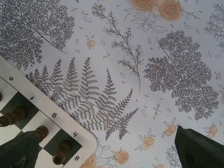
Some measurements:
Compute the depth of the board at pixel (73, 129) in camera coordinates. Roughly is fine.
0.20 meters
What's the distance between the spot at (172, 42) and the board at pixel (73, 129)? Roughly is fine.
0.18 meters
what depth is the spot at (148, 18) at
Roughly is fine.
0.20 meters
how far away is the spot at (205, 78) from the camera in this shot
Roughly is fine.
0.21 meters
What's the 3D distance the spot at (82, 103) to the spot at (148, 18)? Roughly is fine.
0.14 meters
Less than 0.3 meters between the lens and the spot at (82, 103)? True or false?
True
